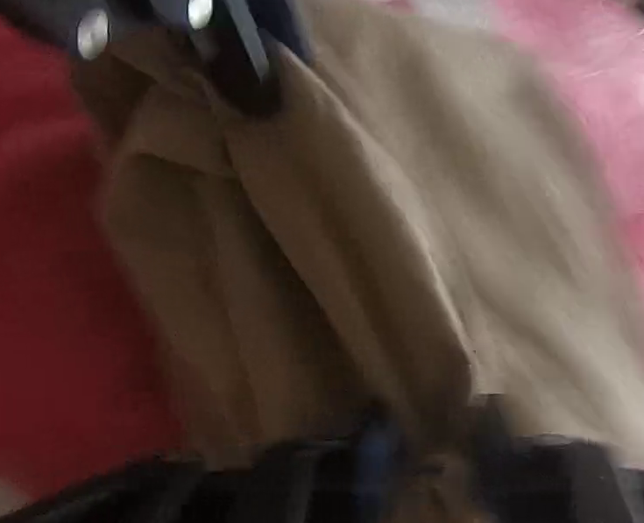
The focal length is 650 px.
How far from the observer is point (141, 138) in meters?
0.155

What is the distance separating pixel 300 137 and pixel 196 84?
3.1 cm

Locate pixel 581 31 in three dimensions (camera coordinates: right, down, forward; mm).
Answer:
(258, -237, 601)

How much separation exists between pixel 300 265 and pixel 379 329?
0.075 feet

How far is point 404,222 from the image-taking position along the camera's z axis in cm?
13.9

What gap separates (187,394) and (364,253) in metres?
0.070

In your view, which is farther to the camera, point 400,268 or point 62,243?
point 62,243

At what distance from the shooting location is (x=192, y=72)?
0.152 m

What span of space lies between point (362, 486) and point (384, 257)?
5.9 centimetres

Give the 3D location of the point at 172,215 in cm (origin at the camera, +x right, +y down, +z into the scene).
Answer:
(-3.8, -1.1, 16.2)

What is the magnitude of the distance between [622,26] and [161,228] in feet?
2.477

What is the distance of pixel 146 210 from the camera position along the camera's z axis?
0.162 m

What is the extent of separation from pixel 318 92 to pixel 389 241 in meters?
0.038

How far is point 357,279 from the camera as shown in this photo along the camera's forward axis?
142 millimetres

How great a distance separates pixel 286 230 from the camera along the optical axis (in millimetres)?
146

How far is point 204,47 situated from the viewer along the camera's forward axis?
0.440 ft

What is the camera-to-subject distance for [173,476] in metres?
0.085

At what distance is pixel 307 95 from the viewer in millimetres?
144

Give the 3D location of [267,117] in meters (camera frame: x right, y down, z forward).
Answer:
(-0.013, -0.032, 0.146)
